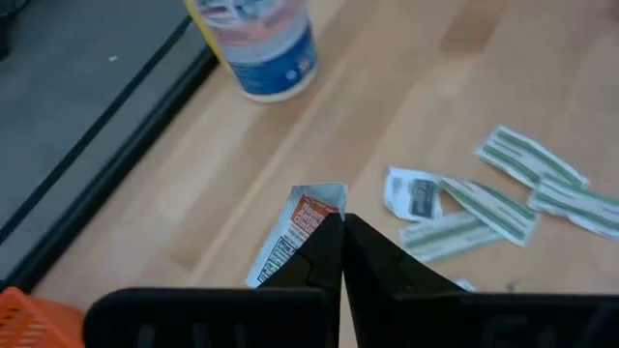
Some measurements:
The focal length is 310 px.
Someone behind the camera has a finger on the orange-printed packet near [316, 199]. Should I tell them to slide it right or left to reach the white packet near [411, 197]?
Right

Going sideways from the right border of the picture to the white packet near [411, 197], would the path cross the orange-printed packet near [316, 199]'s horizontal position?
No

